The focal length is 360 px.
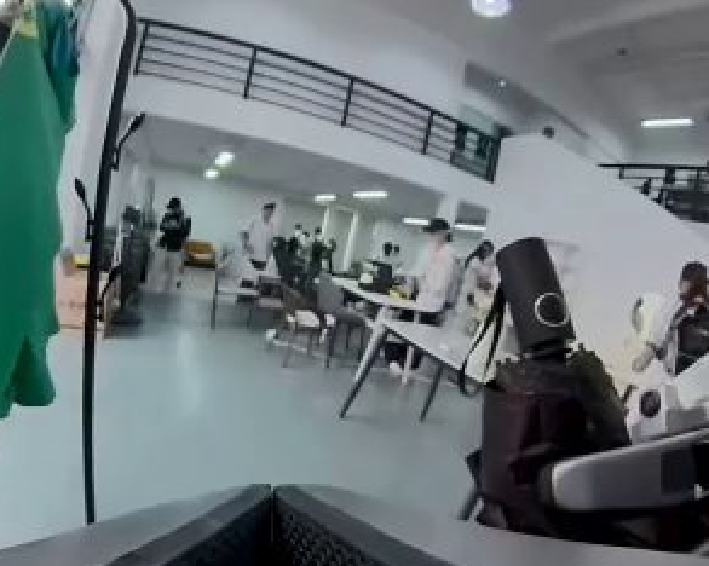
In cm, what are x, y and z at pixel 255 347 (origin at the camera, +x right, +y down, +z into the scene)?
(-92.4, 60.9, 332.3)

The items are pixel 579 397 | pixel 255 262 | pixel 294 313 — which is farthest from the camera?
pixel 255 262

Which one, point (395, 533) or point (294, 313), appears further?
point (294, 313)

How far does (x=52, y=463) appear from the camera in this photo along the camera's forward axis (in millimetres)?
1094

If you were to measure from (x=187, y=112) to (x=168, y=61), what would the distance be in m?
0.754

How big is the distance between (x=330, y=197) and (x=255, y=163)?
1242 mm

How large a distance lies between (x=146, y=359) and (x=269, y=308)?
173.0 cm

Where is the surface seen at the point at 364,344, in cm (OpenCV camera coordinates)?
(11.2, 64.4, 384.3)

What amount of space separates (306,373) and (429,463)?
51.99 inches

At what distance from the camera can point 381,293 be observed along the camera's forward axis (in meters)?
3.629

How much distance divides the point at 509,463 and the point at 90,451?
79.0 centimetres

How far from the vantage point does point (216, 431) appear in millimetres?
1779

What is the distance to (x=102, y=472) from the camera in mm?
1158

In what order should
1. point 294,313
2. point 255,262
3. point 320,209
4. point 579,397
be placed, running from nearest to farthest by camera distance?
1. point 579,397
2. point 294,313
3. point 255,262
4. point 320,209

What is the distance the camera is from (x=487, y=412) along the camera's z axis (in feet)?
0.608

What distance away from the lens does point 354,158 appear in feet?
17.939

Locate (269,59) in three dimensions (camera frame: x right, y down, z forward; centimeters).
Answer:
(-102.9, -310.6, 454.7)

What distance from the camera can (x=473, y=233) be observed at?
634.4 centimetres

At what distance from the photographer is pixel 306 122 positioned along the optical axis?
16.557 feet

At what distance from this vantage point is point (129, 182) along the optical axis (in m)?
4.294

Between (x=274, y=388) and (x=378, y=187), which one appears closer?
(x=274, y=388)

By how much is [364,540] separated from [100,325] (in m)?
3.112

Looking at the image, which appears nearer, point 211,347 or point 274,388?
point 274,388
